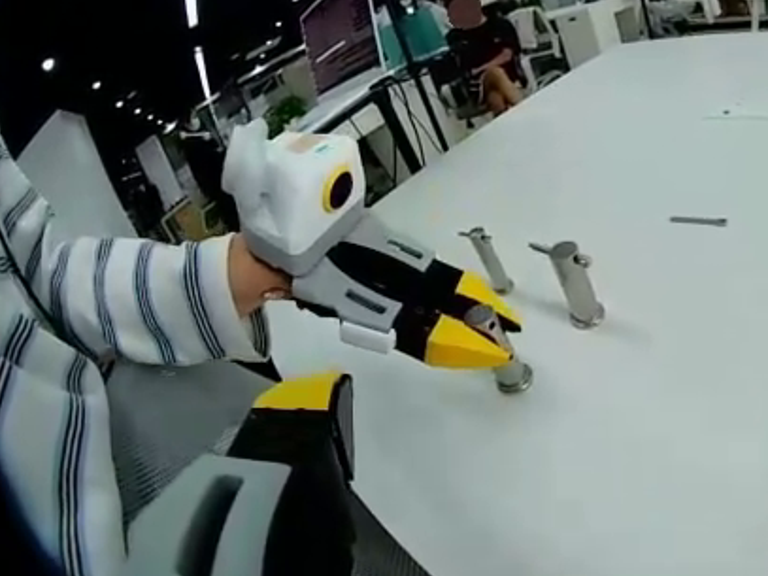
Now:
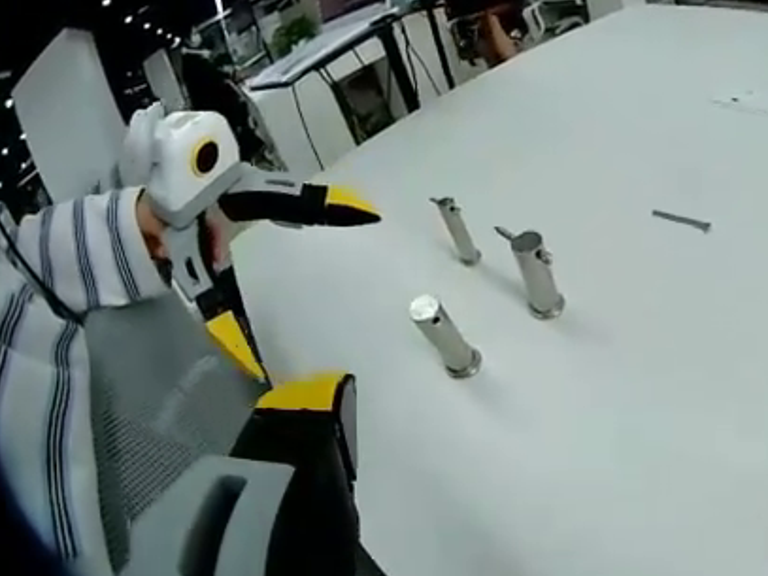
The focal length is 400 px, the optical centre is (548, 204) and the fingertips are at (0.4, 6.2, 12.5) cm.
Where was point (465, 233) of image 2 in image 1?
[497, 262]
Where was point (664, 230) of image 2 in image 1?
[683, 232]
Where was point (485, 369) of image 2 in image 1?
[536, 382]
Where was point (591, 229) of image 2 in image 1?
[617, 242]
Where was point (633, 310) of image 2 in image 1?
[669, 306]
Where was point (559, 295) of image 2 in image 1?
[598, 304]
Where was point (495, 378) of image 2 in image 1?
[545, 391]
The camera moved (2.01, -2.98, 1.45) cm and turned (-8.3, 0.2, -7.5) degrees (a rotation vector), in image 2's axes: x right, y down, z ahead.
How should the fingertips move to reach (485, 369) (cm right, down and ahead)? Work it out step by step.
Same point in image 1: (536, 382)
Lens distortion: small
Without the rotation = (536, 382) rotated by (8.3, -0.2, 7.5) degrees = (517, 314)
Disparity in y = 314 - 369 = -55 px
Pixels from centre = 314 - 204 = 110 px
Depth = (focal length × move down - pixels from centre × move ahead) / disparity = (400 × (-2.98) - 110 × 1.45) / (-55) = (-1192 - 159.5) / (-55) = -1351.5 / (-55) = 24.6 cm
Right of the camera ≈ -4.1 cm
Down from the camera ≈ 10.8 cm
Offset = (right, down, depth) - fingertips = (-4.1, 10.8, 24.6) - (0.4, 6.2, 12.5) = (-4.5, 4.6, 12.1) cm
If I closed now, would that point be between the fingertips? no
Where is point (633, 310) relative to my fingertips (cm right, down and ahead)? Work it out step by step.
Same point in image 1: (669, 306)
Lens distortion: small
Without the rotation = (669, 306) rotated by (8.3, -0.2, 7.5) degrees = (654, 260)
Disparity in y = 260 - 310 = -50 px
Pixels from centre = 260 - 204 = 56 px
Depth = (focal length × move down - pixels from centre × move ahead) / disparity = (400 × (-2.98) - 56 × 1.45) / (-50) = (-1192 - 81.2) / (-50) = -1273.2 / (-50) = 25.5 cm
Right of the camera ≈ 5.6 cm
Down from the camera ≈ 7.0 cm
Offset = (right, down, depth) - fingertips = (5.6, 7.0, 25.5) - (0.4, 6.2, 12.5) = (5.2, 0.8, 13.0) cm
If I closed now, would that point be between the fingertips? no
